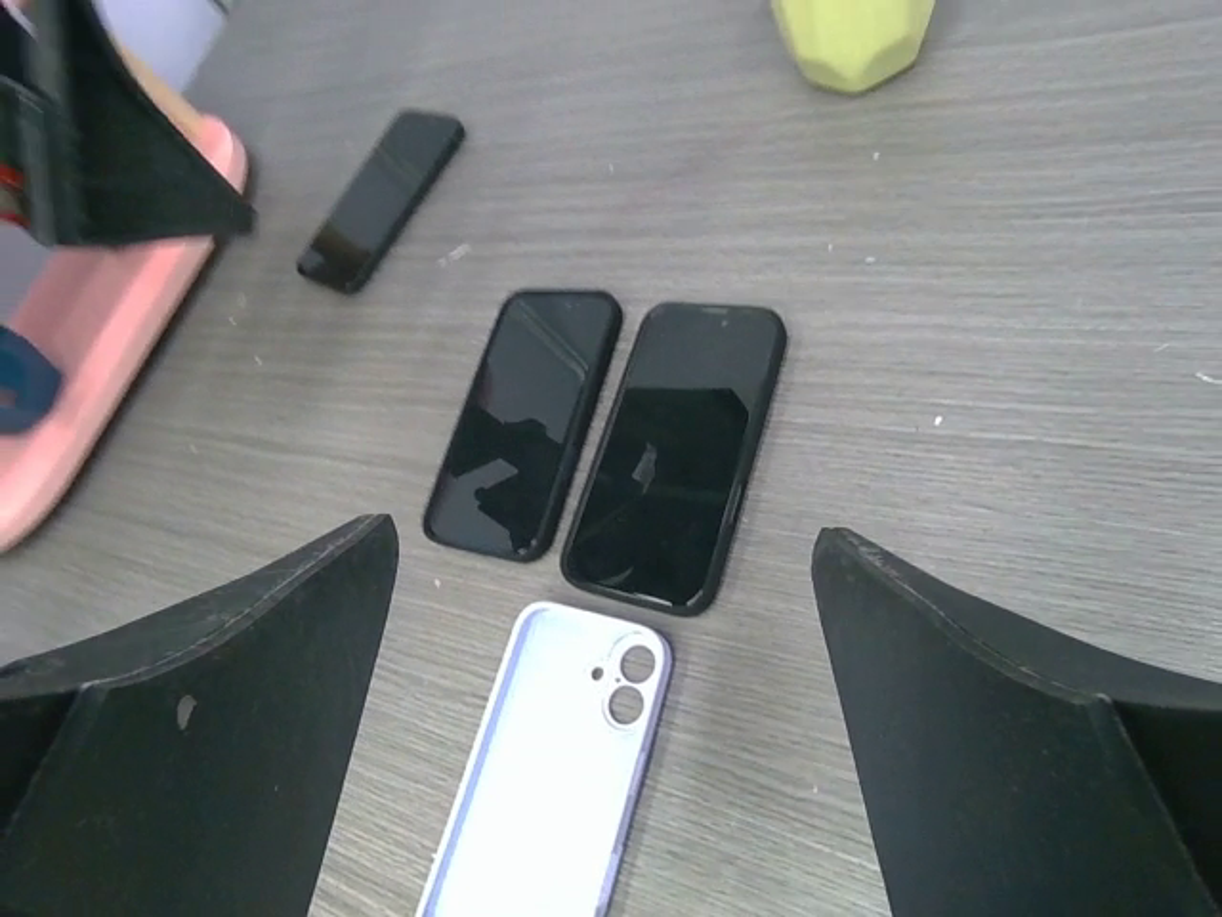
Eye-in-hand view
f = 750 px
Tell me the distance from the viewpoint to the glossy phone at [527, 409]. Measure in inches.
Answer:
15.2 in
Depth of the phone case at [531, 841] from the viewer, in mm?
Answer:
310 mm
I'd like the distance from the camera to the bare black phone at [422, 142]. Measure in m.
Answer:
0.518 m
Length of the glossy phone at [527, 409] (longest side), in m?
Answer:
0.149 m
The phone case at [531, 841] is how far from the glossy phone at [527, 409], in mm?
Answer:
200 mm
